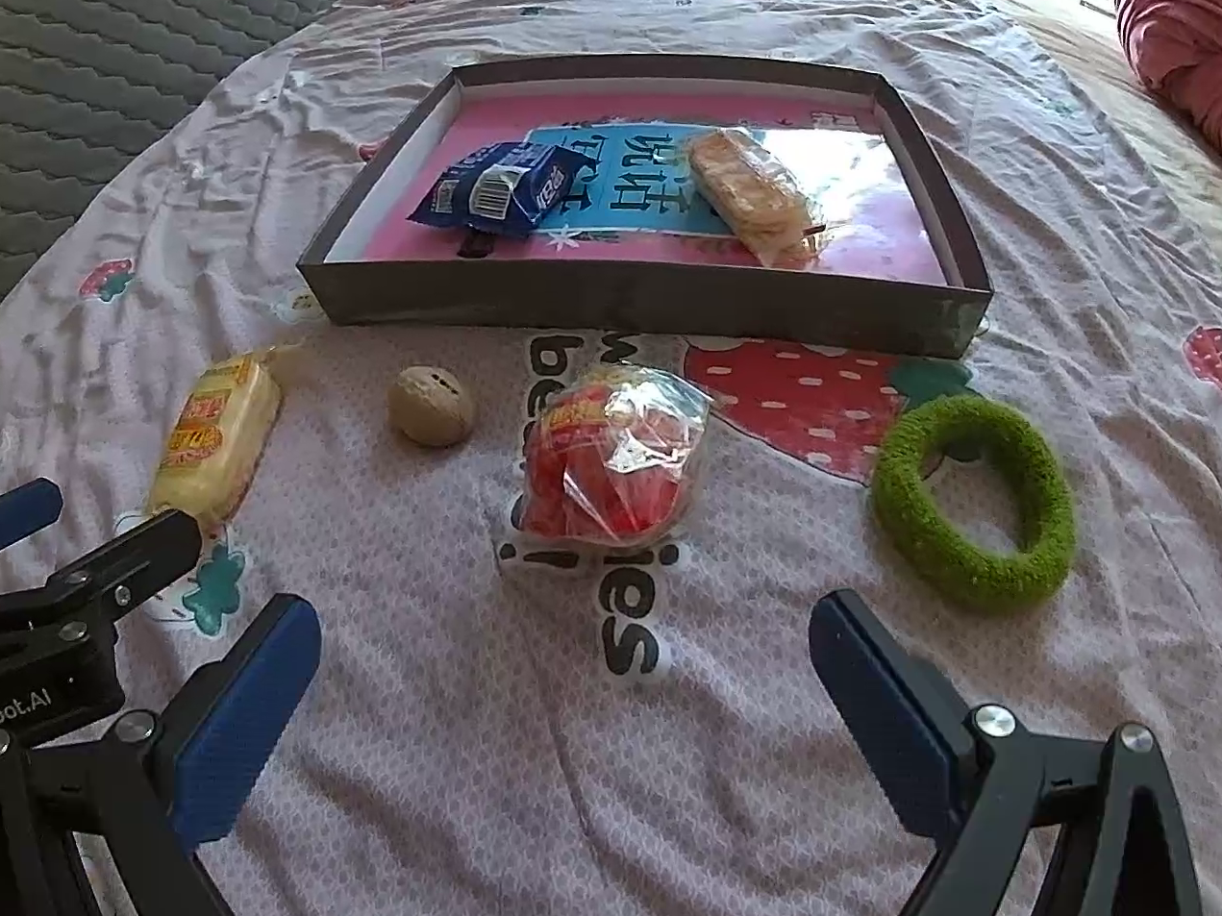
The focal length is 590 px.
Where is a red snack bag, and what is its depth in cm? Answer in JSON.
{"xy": [609, 451], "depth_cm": 14.8}
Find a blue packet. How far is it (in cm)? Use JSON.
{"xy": [502, 190], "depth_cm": 26.8}
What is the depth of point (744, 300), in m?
0.219
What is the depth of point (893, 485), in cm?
16.1
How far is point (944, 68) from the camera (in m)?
0.356
